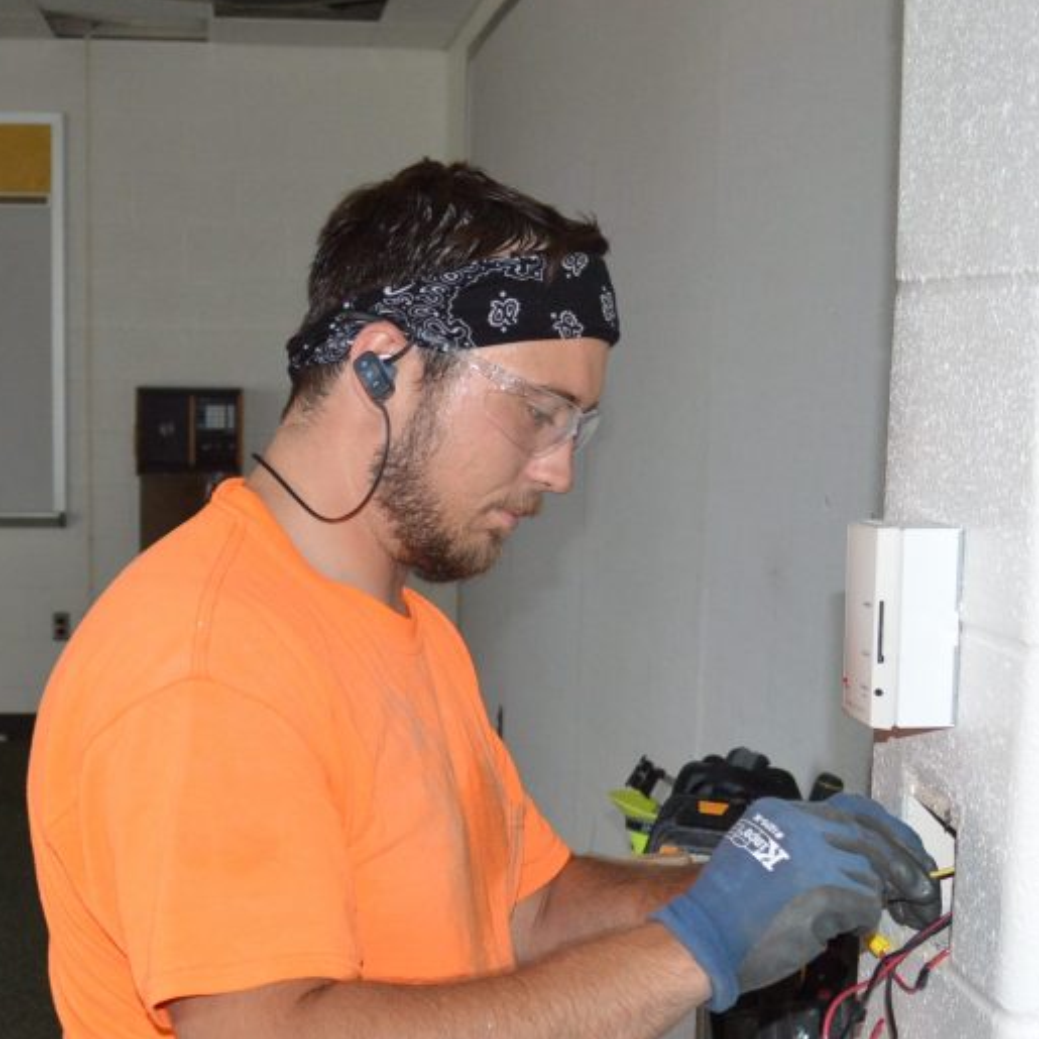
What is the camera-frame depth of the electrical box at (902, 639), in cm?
106.5
